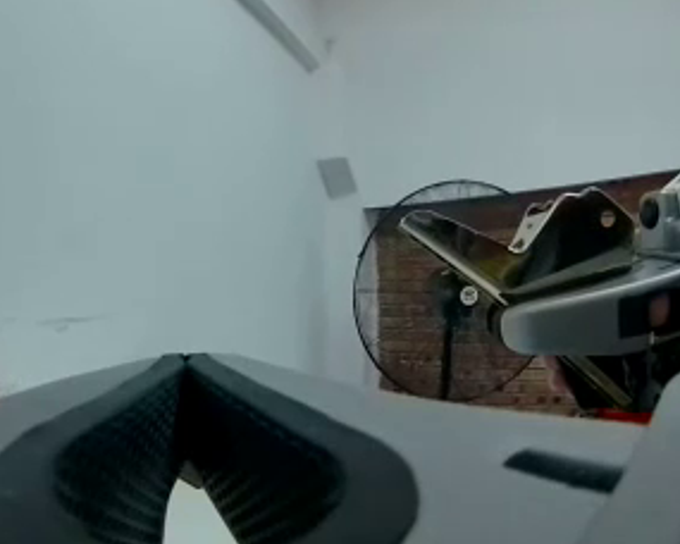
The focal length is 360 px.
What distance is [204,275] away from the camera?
89.8cm

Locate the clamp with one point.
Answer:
(552, 273)

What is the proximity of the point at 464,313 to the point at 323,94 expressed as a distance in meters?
1.159

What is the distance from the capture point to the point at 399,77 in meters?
1.728

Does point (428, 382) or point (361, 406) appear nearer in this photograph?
point (361, 406)

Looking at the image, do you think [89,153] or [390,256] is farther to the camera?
[390,256]

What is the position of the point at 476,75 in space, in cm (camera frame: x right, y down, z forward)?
(70.3, -86.7, 164.9)

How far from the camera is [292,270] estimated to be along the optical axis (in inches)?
55.59

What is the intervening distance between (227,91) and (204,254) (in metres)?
0.526

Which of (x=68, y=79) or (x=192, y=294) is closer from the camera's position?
(x=68, y=79)

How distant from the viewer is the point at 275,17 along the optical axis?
1227 millimetres

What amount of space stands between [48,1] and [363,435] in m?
0.805

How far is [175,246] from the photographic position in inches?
31.06

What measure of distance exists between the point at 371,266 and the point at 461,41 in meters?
1.190

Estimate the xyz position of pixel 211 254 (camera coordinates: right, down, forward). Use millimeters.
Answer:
(-331, -40, 922)

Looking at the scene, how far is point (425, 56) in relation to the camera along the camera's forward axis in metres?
1.694

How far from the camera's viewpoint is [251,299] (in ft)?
3.697

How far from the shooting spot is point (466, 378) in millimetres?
1838
